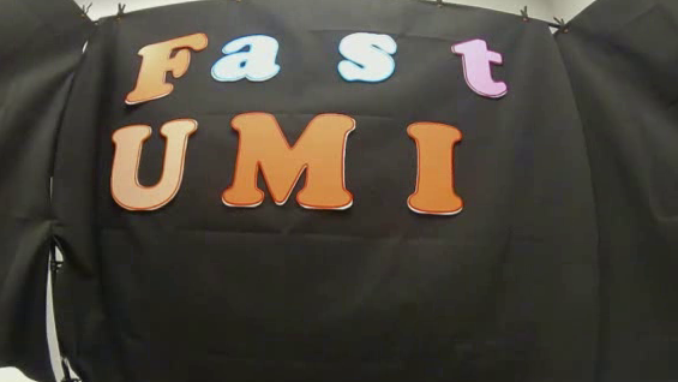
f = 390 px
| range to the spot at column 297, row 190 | 133.0 centimeters. |
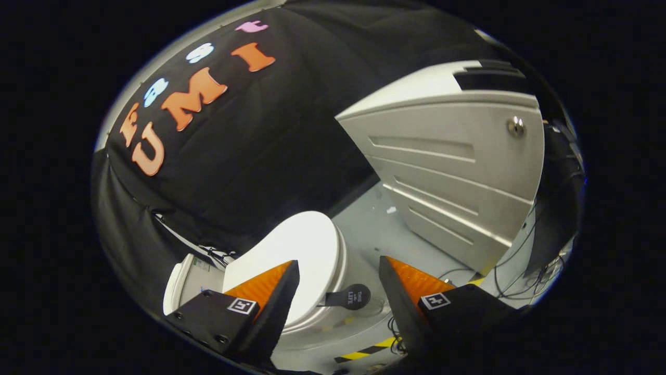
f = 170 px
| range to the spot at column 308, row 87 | 96.1 centimeters. |
